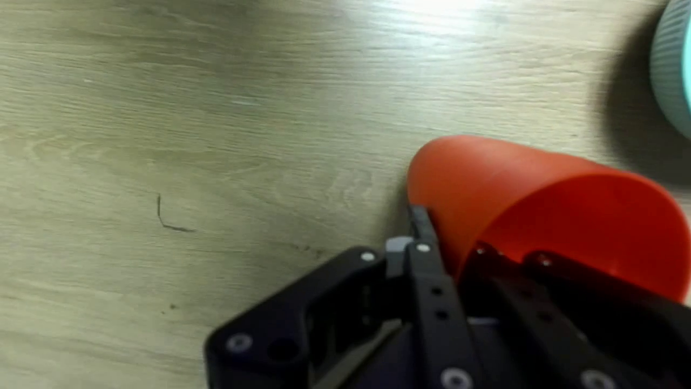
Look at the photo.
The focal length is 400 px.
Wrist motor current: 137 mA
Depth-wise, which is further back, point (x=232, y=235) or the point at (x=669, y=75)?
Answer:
point (x=232, y=235)
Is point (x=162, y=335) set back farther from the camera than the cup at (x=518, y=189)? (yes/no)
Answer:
Yes
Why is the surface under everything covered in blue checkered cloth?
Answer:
It isn't; it's bare, light wood-grain.
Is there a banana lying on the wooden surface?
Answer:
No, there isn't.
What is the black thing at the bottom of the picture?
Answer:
A robot gripper
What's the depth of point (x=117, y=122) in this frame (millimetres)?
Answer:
305
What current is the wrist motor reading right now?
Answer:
The wrist motor current reads 137 mA.
